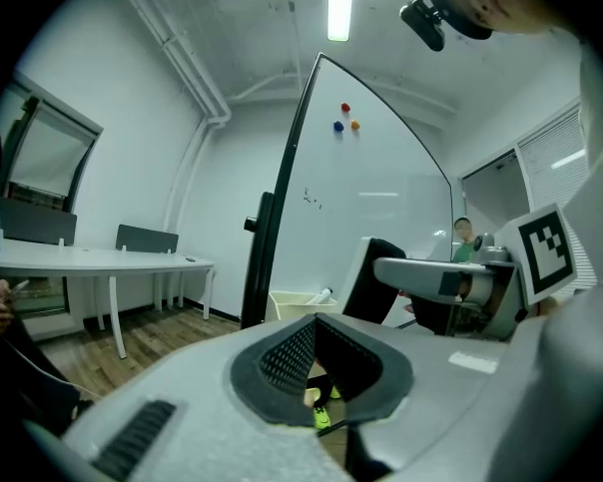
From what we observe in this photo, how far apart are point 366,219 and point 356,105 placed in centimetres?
37.0

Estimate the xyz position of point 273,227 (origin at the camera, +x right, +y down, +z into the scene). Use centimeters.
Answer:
(-4.9, -2.4, 25.5)

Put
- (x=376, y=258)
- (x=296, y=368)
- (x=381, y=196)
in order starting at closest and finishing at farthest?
(x=296, y=368) < (x=376, y=258) < (x=381, y=196)

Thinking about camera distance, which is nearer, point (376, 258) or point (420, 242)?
point (376, 258)

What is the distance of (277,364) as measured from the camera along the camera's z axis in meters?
0.060

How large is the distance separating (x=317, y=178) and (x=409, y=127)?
26.82 inches

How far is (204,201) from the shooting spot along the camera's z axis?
1.857m

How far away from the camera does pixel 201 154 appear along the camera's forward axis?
1.823 m

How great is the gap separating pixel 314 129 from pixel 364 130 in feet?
0.621

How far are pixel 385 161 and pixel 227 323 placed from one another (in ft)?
7.402

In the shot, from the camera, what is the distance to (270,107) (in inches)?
74.79

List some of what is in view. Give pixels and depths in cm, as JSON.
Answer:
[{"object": "box", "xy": [294, 304], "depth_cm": 22.0}]

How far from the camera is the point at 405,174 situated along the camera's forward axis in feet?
1.505

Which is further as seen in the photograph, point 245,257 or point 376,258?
point 245,257

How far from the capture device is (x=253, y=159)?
185.6 cm

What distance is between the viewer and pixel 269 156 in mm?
1847

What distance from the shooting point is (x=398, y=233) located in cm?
42.6

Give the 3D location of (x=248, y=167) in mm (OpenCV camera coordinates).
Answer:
(-722, -987, 1854)
